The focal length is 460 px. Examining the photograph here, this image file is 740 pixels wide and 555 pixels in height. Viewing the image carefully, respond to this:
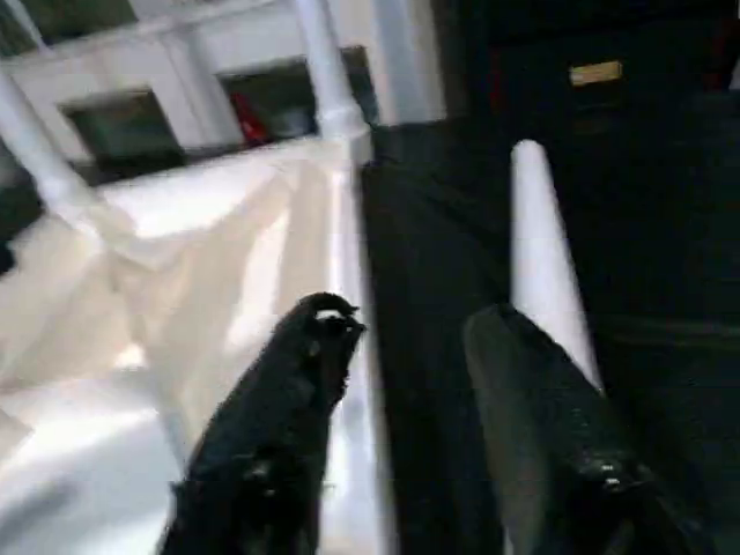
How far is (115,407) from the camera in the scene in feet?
0.921

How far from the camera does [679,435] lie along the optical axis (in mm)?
204

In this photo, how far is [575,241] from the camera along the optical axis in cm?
33.8

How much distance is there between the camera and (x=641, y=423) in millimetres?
211

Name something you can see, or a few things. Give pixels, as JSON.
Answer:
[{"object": "leg", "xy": [541, 254]}]
